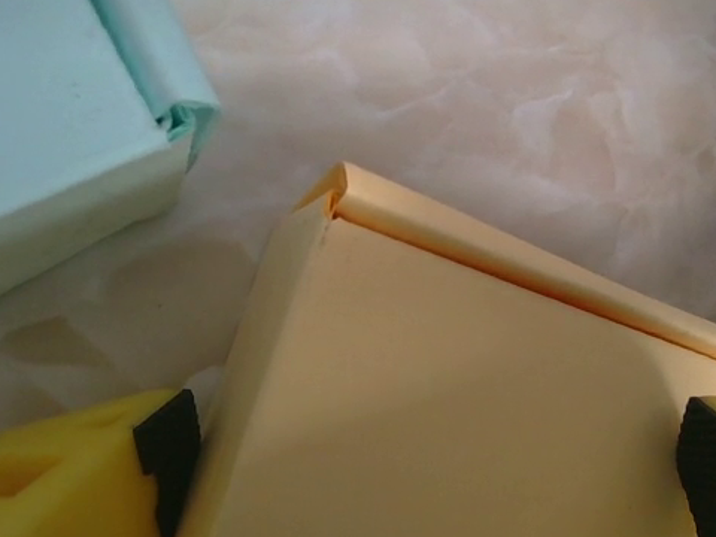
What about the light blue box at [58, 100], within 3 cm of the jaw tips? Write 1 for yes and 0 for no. 0
